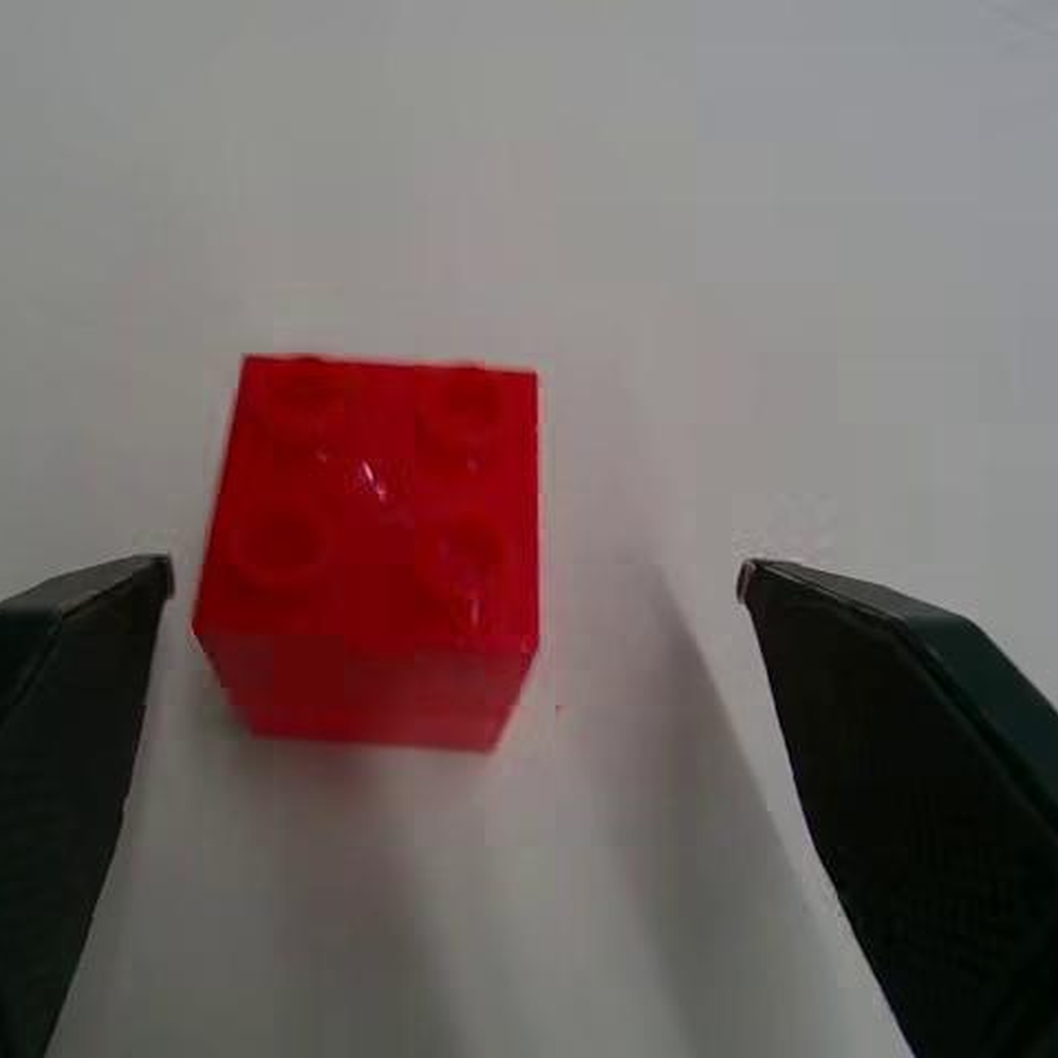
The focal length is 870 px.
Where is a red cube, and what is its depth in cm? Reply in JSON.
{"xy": [373, 549], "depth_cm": 8.6}
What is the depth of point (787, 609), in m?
0.090
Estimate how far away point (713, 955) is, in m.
0.098
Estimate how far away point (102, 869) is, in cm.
7.8
